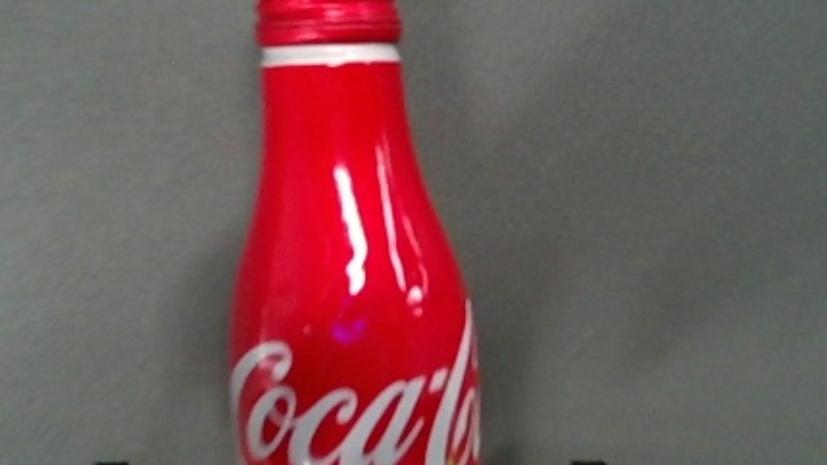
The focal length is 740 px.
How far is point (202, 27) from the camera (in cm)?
16.7
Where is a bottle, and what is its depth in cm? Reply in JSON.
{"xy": [352, 327], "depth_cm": 12.0}
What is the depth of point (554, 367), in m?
0.19
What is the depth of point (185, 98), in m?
0.17
